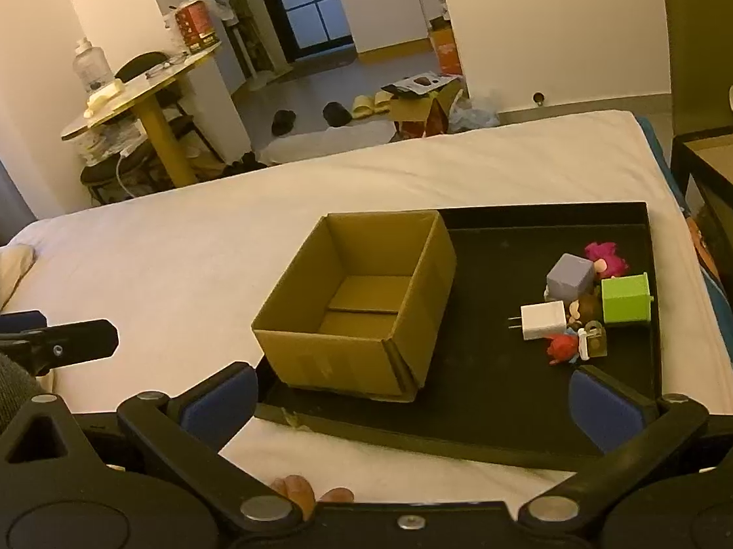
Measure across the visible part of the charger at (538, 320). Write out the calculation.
Actual span: about 4.7 cm
Edges: (521, 323), (566, 317)
Span in the image = sqrt((566 - 521)^2 + (323 - 317)^2) = 45 px
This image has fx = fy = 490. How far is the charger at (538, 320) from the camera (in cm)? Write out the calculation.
Distance from the camera = focal length * actual span / span in the image = 490 * 4.7 / 45 = 51.2 cm
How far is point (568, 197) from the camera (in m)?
0.67
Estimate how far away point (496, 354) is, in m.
0.50
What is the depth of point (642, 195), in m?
0.61
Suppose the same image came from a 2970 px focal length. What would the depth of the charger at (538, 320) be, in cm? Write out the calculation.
Distance from the camera = focal length * actual span / span in the image = 2970 * 4.7 / 45 = 310.2 cm
